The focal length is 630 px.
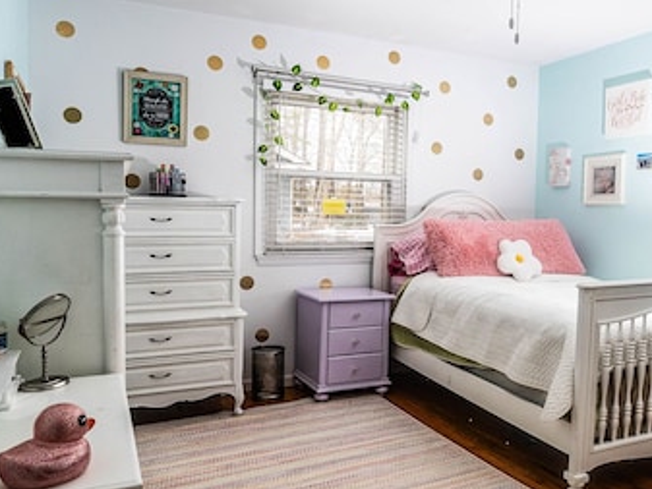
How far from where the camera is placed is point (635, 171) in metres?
3.80

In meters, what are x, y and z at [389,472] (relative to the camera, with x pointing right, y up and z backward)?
(0.28, -0.99, -2.64)

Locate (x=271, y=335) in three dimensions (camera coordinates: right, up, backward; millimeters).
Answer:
(-332, -588, -4028)

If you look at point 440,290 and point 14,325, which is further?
point 440,290

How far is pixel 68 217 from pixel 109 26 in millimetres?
2273

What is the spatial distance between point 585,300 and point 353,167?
2.18 meters

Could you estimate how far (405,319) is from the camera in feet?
12.3

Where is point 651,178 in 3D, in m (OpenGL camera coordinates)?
(1.99, 0.40, -3.69)

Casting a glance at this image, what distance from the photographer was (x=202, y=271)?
3.43 metres

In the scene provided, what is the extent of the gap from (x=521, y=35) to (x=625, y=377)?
2.38 meters

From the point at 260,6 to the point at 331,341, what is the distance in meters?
1.95

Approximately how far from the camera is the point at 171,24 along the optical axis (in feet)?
12.5

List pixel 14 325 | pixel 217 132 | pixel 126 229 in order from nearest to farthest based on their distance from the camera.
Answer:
pixel 14 325
pixel 126 229
pixel 217 132

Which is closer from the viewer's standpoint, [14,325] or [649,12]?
[14,325]

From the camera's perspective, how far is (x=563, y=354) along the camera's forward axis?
2373 mm

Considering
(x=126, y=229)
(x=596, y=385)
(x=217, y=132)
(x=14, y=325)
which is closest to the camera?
(x=14, y=325)

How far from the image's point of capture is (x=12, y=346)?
1.75 meters

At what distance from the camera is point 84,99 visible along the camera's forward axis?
3672 millimetres

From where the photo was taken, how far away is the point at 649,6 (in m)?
3.31

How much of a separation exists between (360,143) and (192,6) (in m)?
1.28

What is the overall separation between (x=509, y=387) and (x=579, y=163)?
2.12 m

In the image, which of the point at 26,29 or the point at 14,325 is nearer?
the point at 14,325

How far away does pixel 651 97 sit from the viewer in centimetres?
370
